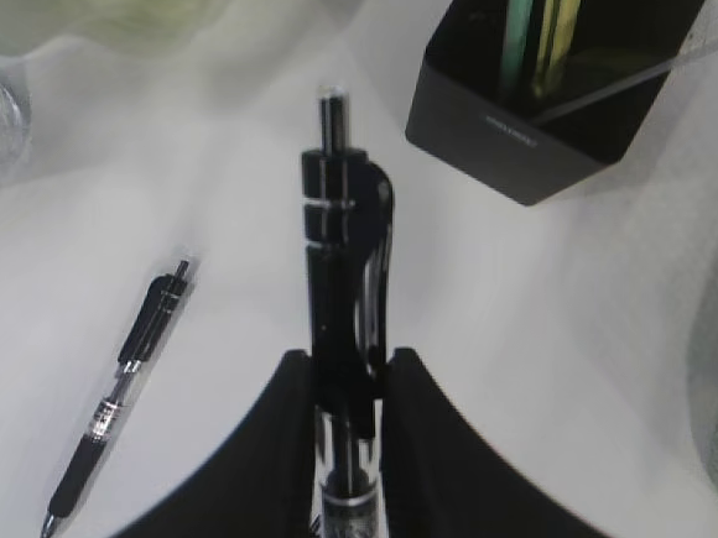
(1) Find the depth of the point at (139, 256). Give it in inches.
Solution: It's 12.0 in away.
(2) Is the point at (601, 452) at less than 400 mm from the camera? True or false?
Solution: true
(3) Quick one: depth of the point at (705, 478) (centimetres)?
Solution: Roughly 29.2 cm from the viewpoint.
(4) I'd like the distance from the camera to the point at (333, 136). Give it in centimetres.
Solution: Estimated at 9.8 cm.
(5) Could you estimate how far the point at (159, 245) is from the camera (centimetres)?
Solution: Roughly 30.3 cm from the viewpoint.
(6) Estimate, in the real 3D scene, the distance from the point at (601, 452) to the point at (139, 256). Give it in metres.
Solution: Somewhere around 0.242 m.
